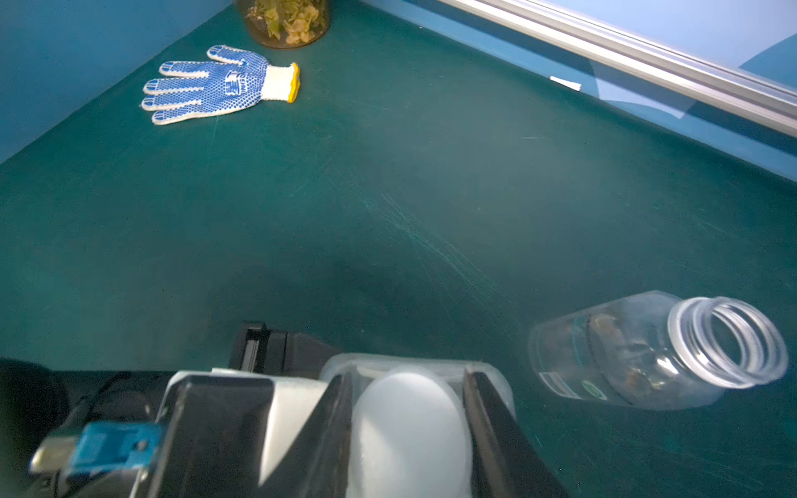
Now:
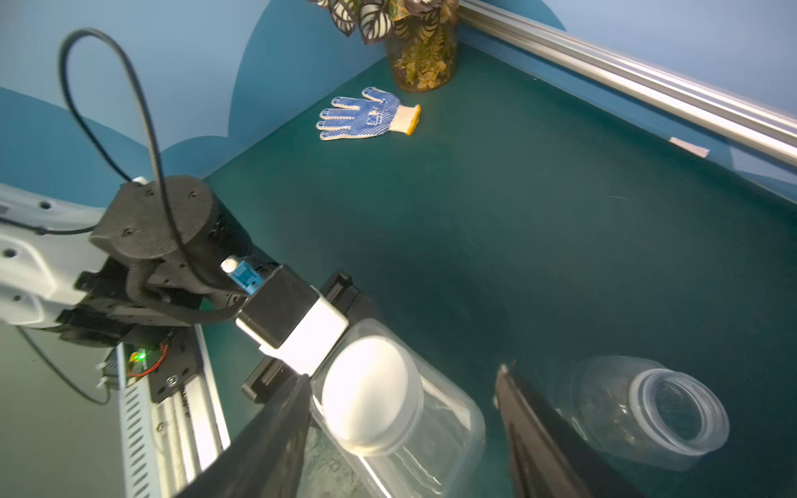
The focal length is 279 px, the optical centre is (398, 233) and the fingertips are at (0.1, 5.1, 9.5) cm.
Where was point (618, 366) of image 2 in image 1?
[631, 309]
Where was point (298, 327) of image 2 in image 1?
out of view
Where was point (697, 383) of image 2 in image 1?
[738, 305]
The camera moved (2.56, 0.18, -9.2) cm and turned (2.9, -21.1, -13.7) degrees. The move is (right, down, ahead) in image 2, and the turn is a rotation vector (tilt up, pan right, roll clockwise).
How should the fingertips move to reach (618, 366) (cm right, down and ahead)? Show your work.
Match in image 1: (631, 309)
Lens distortion: small
Without the rotation = (631, 309) rotated by (-2.9, 21.1, 13.7) degrees = (860, 474)
Shift in x = 860 - 618 = 242 px
Pixels from centre = 860 - 398 = 462 px
Depth = (focal length * move right - pixels from centre * move ahead) / shift = (279 * 2.56 - 462 * (-9.2)) / 242 = (714.24 - (-4250.4)) / 242 = 4964.64 / 242 = 20.5 cm
Right of the camera ~ 16.1 cm
Down from the camera ~ 9.2 cm
Offset = (right, down, depth) - fingertips = (16.1, 9.2, 20.5) - (0.1, 5.1, 9.5) = (16.0, 4.1, 11.0) cm
Between the fingers? no
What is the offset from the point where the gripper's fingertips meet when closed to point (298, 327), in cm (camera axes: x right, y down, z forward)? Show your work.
Match in image 1: out of view, so can't triangulate
Depth by eye ~ 14.5 cm
Right of the camera ~ -5.2 cm
Down from the camera ~ 4.5 cm
Offset = (right, down, depth) - fingertips = (-5.2, 4.5, 14.5) - (0.1, 5.1, 9.5) = (-5.3, -0.6, 5.0) cm
Between the fingers? no
